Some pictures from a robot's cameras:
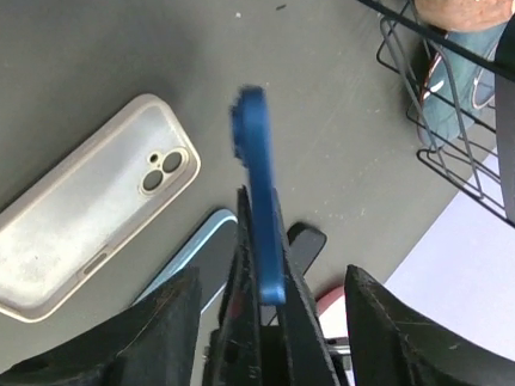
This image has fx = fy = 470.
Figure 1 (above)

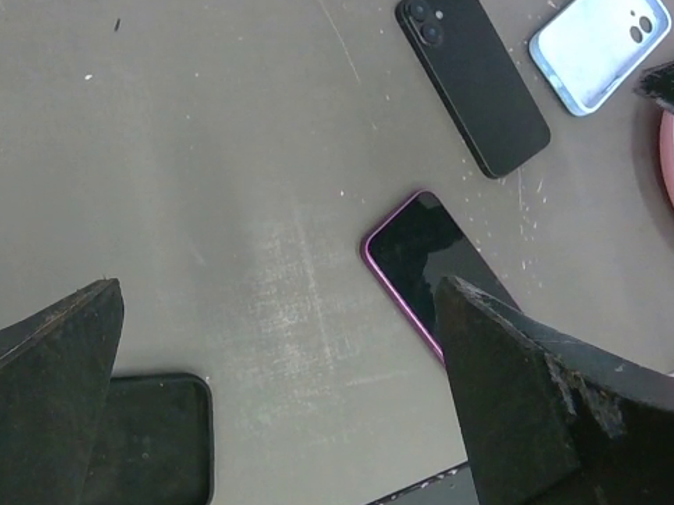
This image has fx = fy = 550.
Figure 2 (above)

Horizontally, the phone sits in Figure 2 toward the right.
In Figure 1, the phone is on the left.
